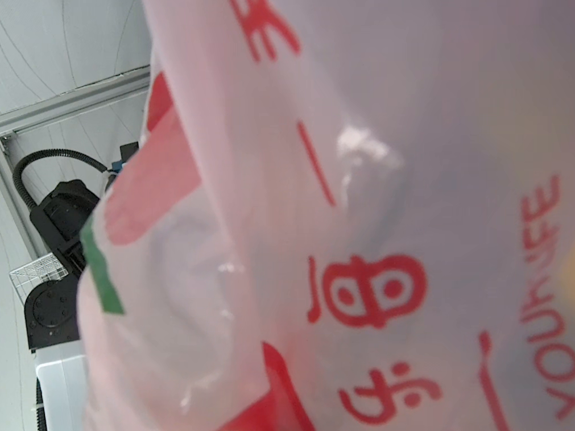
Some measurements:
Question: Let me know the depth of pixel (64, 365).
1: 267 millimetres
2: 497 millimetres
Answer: 1: 267 millimetres

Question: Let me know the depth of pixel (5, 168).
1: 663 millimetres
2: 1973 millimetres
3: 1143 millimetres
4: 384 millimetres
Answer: 1: 663 millimetres

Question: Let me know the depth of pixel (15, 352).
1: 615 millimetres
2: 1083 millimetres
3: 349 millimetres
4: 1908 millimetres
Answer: 1: 615 millimetres

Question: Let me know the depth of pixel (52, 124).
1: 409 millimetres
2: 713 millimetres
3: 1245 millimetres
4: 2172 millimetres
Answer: 2: 713 millimetres

